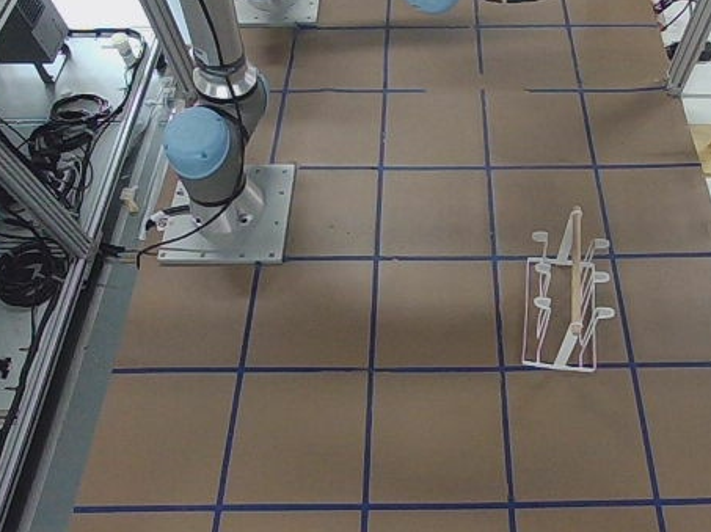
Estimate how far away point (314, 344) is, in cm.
109.0
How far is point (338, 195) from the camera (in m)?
1.26
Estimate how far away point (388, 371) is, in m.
1.06
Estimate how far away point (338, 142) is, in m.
1.34
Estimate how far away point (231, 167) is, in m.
1.07
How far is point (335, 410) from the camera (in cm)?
102.6
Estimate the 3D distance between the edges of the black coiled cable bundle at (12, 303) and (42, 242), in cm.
22.0
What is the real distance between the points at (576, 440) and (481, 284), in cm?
34.4
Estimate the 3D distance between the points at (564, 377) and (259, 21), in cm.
122.0
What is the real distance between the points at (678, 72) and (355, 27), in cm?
82.6
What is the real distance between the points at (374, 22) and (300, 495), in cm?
121.0
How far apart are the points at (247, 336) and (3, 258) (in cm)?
136.4
